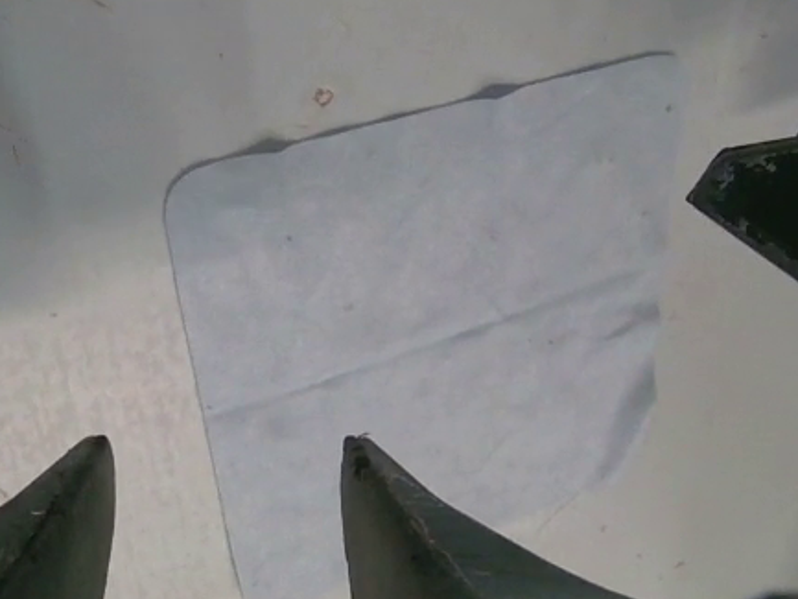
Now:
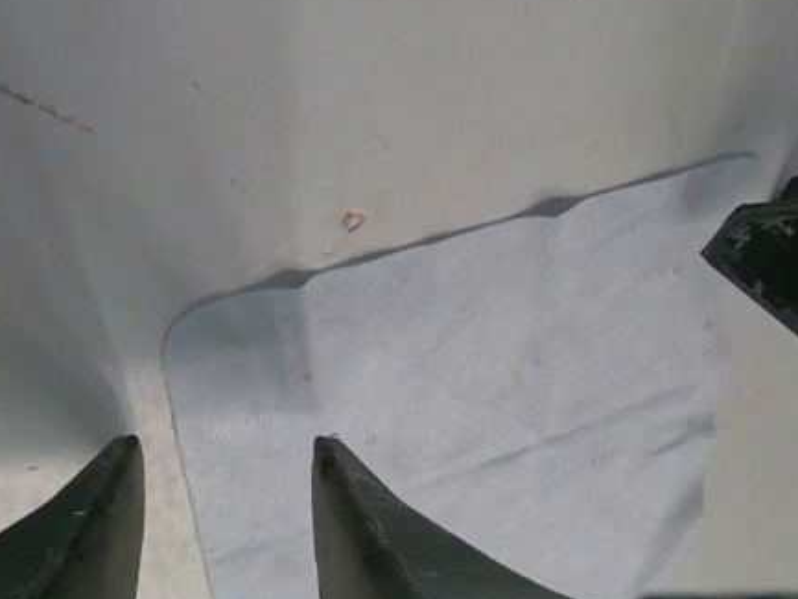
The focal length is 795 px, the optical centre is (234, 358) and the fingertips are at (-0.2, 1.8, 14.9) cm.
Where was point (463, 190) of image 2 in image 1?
[418, 73]
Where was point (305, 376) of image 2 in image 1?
[286, 240]
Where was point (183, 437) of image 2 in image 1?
[182, 293]
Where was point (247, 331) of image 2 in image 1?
[235, 195]
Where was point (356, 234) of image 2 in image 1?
[327, 110]
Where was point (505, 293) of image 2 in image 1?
[460, 172]
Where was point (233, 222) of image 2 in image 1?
[220, 93]
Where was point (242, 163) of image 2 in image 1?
[227, 40]
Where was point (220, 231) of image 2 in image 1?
[210, 101]
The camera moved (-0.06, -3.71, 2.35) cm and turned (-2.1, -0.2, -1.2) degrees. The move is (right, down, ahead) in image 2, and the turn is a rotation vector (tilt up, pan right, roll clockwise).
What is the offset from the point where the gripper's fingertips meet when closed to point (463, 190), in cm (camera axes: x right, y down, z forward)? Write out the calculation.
Same point in image 1: (418, 73)
Lens distortion: small
Without the rotation = (418, 73) rotated by (2.1, 0.2, 1.2) degrees = (430, 43)
Disparity in y = 43 - 190 = -147 px
Pixels from centre = 43 - 358 = -315 px
Depth = (focal length · move down - pixels from centre · move ahead) / disparity = (795 · (-3.71) - (-315) · 2.35) / (-147) = (-2949.45 - (-740.25)) / (-147) = -2209.2 / (-147) = 15.0 cm
Right of the camera = (x - centre x) · depth / focal length = (463 - 234) · 15.0 / 795 = 4.3 cm
Down from the camera = (y - centre y) · depth / focal length = (190 - 358) · 15.0 / 795 = -3.2 cm
From the fingertips = (right, down, depth) - fingertips = (4.3, -3.2, 15.0) - (-0.2, 1.8, 14.9) = (4.5, -5.0, 0.1) cm
Between the fingers? no
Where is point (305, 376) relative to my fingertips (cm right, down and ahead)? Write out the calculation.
Same point in image 1: (286, 240)
Lens distortion: small
Without the rotation = (286, 240) rotated by (2.1, 0.2, 1.2) degrees = (292, 211)
Disparity in y = 211 - 376 = -165 px
Pixels from centre = 211 - 358 = -147 px
Depth = (focal length · move down - pixels from centre · move ahead) / disparity = (795 · (-3.71) - (-147) · 2.35) / (-165) = (-2949.45 - (-345.45)) / (-165) = -2604 / (-165) = 15.8 cm
Right of the camera = (x - centre x) · depth / focal length = (305 - 234) · 15.8 / 795 = 1.4 cm
Down from the camera = (y - centre y) · depth / focal length = (376 - 358) · 15.8 / 795 = 0.4 cm
From the fingertips = (right, down, depth) - fingertips = (1.4, 0.4, 15.8) - (-0.2, 1.8, 14.9) = (1.6, -1.4, 0.9) cm
Between the fingers? no
